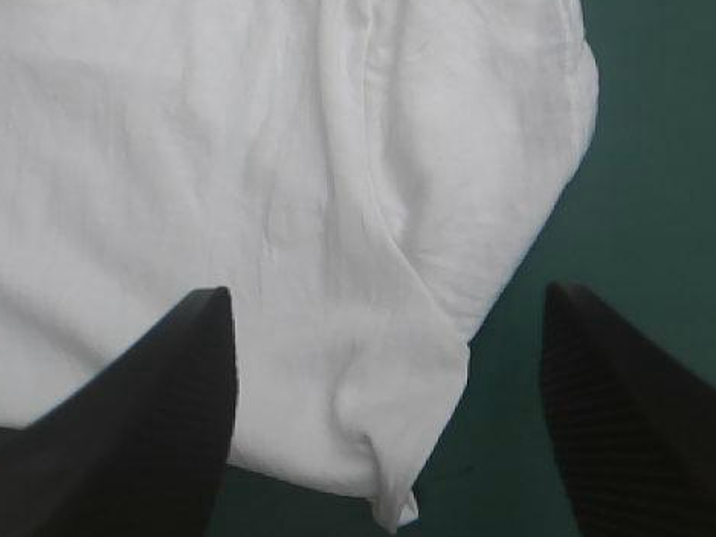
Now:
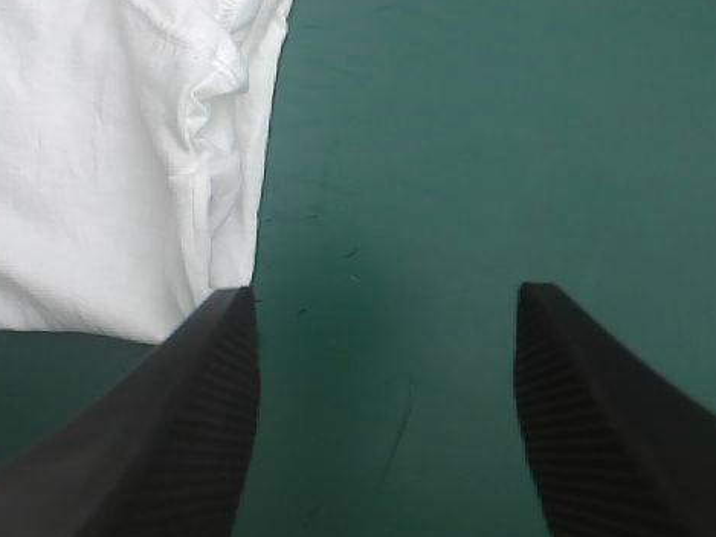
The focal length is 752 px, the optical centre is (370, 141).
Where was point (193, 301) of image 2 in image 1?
[351, 454]
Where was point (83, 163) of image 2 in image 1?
[248, 284]
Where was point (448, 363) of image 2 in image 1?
out of view
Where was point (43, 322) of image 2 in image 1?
hidden
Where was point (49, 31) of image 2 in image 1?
[225, 144]
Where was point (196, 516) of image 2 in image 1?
on the gripper
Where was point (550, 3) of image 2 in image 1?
out of view
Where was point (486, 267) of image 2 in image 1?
hidden
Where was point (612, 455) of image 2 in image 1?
on the gripper
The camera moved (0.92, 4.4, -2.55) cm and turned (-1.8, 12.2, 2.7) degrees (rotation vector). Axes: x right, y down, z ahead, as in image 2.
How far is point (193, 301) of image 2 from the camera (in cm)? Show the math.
Same point in image 1: (351, 454)
Lens distortion: small
Corrected for the turn = (351, 454) rotated by (1.8, -12.2, -2.7) degrees = (203, 439)
Parallax in y = 439 − 301 = 138 px
Pixels from centre = 439 − 141 = 298 px
Depth = (focal length × move down − pixels from centre × move ahead) / parallax = (752 × 4.4 − 298 × (-2.55)) / 138 = (3308.8 − (-759.9)) / 138 = 4068.7 / 138 = 29.5 cm
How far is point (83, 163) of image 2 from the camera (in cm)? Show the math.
Same point in image 1: (248, 284)
Lens distortion: small
Corrected for the turn = (248, 284) rotated by (1.8, -12.2, -2.7) degrees = (83, 277)
Parallax in y = 277 − 163 = 114 px
Pixels from centre = 277 − 141 = 136 px
Depth = (focal length × move down − pixels from centre × move ahead) / parallax = (752 × 4.4 − 136 × (-2.55)) / 114 = (3308.8 − (-346.8)) / 114 = 3655.6 / 114 = 32.1 cm
